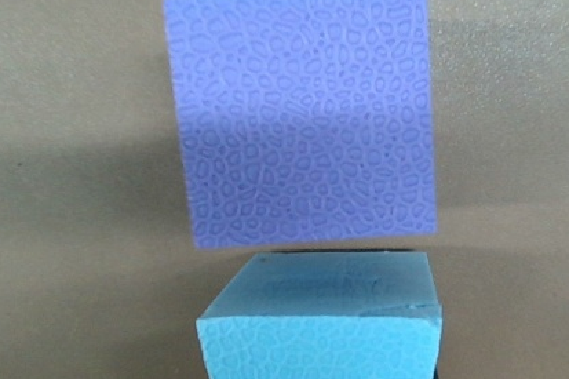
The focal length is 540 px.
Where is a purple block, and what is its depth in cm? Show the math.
Position in the image: (302, 83)
Endpoints: (177, 122), (430, 105)
Apparent size = √((430 − 177)² + (122 − 105)²) = 254 px
Actual size ≈ 7.0 cm
Distance from the camera = focal length × actual size / apparent size = 540 × 7.0 / 254 = 14.9 cm
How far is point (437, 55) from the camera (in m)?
0.170
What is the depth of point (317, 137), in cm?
14.8
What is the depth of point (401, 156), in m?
0.151
